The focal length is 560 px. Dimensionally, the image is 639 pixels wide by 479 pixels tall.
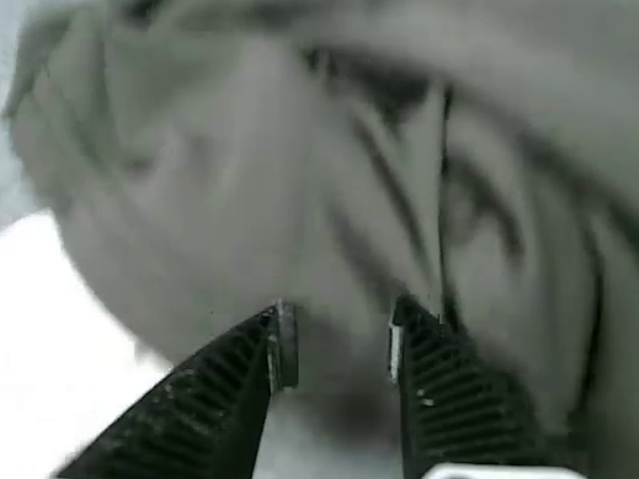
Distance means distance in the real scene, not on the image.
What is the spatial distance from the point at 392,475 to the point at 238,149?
10.5 centimetres

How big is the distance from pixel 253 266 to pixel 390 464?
70 mm

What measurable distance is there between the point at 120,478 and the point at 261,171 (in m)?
0.097

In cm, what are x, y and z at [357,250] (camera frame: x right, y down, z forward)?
(1.1, 0.3, 15.8)

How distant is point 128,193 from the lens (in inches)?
6.32

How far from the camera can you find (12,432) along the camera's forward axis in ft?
0.517

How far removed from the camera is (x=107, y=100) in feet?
0.555

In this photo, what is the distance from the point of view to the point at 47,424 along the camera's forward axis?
0.519 feet

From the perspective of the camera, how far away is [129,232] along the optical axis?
15.7cm

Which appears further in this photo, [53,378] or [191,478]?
[53,378]

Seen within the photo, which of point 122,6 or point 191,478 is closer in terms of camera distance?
point 191,478

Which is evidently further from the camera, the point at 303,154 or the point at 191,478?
the point at 303,154

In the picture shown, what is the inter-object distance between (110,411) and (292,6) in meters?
0.133

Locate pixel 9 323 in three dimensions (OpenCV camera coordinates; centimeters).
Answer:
(-8.9, 2.4, 16.1)

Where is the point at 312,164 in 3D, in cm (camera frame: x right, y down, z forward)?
(-0.2, -2.2, 16.1)

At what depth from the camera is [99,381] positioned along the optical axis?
16.0 centimetres

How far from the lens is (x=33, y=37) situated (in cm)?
17.0

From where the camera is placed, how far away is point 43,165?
0.544ft

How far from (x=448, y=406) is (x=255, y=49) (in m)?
0.120

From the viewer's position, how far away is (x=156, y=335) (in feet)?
0.501

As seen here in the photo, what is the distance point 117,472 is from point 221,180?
96mm
